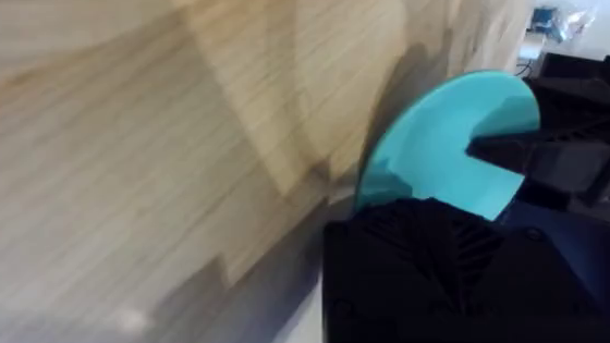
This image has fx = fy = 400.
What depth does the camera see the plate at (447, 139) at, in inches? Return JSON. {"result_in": 7.5}
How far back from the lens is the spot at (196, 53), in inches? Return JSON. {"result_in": 3.1}
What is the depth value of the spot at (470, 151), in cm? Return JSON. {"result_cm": 20.6}
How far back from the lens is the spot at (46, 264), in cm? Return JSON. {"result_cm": 6.4}
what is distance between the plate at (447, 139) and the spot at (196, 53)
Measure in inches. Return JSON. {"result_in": 5.7}
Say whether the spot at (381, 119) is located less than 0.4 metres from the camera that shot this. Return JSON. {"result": true}
